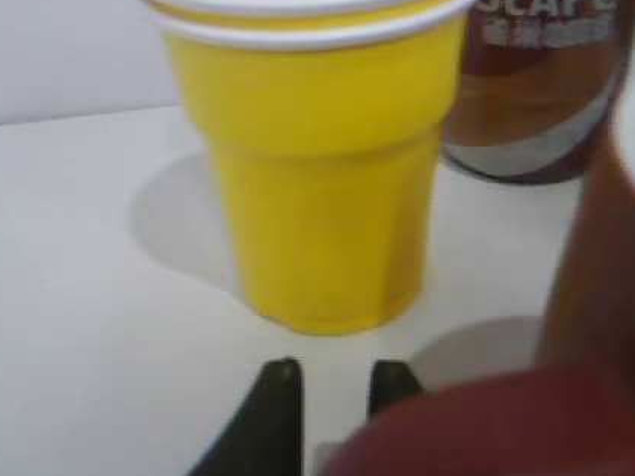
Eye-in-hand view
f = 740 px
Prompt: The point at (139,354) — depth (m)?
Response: Maybe 0.174 m.

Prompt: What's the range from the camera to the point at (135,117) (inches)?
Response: About 10.9 in from the camera.

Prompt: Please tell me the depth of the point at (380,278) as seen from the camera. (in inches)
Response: Around 6.7 in.

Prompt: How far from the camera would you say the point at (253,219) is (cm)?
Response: The camera is 16.0 cm from the point at (253,219).

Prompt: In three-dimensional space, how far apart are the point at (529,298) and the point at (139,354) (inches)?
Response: About 3.7 in.

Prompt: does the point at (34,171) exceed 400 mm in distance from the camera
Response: nope

